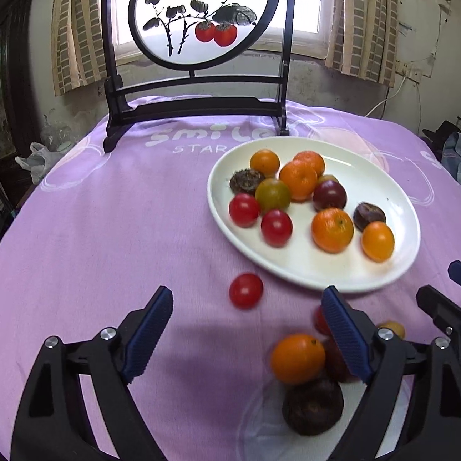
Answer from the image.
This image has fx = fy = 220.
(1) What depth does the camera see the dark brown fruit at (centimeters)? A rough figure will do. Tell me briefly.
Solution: The dark brown fruit sits about 11 cm away.
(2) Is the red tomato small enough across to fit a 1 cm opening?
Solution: No.
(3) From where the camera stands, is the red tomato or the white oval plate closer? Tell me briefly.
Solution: It's the red tomato.
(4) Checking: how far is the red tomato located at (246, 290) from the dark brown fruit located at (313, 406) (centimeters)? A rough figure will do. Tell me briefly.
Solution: Looks like 10 cm.
